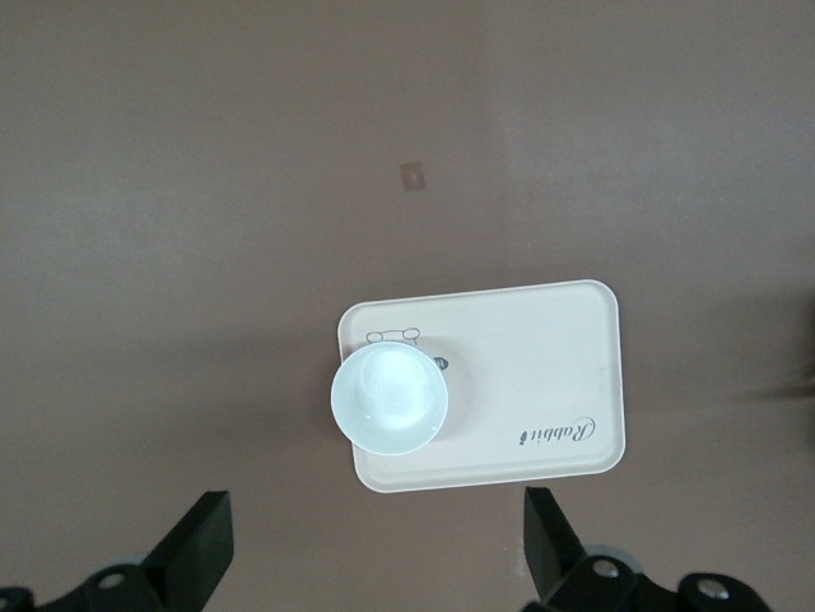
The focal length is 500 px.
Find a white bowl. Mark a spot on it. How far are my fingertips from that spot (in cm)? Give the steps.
Where the fingertips would meet: pixel (380, 498), depth ≈ 16.4 cm
White bowl: pixel (389, 389), depth ≈ 53.8 cm
Ahead = object depth - fingertip depth = 53.8 - 16.4 = 37.4 cm
Right of the fingertips ≈ -1.4 cm
Down from the fingertips ≈ 2.2 cm
Straight-line distance = √(ahead² + right² + down²) = √(37.4² + (-1.4)² + 2.2²) = 37.5 cm
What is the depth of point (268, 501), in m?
0.574
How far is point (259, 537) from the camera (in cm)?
57.9
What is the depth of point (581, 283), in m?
0.533
